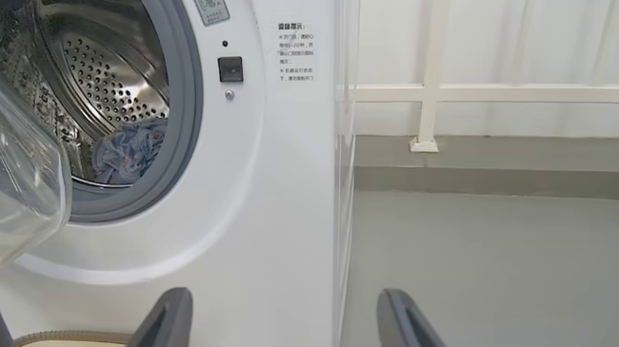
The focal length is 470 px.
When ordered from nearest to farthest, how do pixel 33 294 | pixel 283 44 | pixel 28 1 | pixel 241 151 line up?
pixel 283 44, pixel 241 151, pixel 33 294, pixel 28 1

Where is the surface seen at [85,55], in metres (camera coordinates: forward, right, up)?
(0.704, -0.343, 0.181)

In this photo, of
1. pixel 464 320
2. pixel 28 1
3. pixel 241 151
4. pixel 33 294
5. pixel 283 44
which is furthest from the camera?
pixel 464 320

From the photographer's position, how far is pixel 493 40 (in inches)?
44.42

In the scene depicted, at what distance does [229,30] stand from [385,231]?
0.69 metres

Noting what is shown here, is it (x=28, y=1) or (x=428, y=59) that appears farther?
(x=428, y=59)

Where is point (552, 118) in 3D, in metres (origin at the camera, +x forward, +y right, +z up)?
(1.246, 0.618, 0.136)

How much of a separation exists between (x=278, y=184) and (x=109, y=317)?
285mm

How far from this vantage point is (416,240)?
966mm

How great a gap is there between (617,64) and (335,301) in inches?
39.10

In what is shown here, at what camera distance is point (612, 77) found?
1139 millimetres

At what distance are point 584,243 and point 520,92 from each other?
0.37 meters

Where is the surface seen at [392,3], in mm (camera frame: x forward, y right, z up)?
(1101, 186, 378)

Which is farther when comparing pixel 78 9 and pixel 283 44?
pixel 78 9

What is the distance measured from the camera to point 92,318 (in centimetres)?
53.0

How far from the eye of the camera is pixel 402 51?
1136 millimetres

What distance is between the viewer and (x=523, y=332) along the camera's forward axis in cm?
71.0

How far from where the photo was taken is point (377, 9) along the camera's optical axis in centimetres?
110.9

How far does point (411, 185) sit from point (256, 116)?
0.77 m

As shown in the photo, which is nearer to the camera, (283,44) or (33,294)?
(283,44)

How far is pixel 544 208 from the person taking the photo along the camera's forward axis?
43.06 inches

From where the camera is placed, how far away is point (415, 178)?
111.8cm

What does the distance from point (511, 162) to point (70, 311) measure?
3.324 feet
